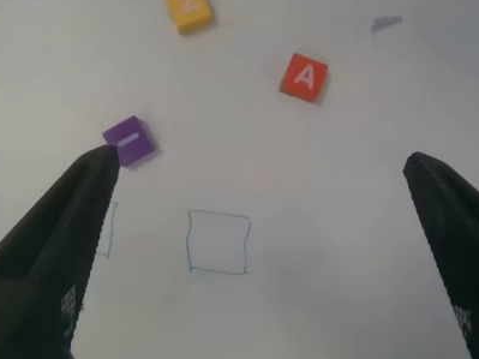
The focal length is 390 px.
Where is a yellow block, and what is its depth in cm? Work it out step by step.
Location: (187, 7)
Endpoints: (169, 15), (208, 1)
Apparent size = √((208 − 169)² + (15 − 1)²) = 41 px
Real size ≈ 3.3 cm
Depth = focal length × real size ÷ apparent size = 390 × 3.3 ÷ 41 = 31.4 cm
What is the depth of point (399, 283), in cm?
32.5
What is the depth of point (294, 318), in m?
0.32
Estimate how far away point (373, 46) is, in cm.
33.2
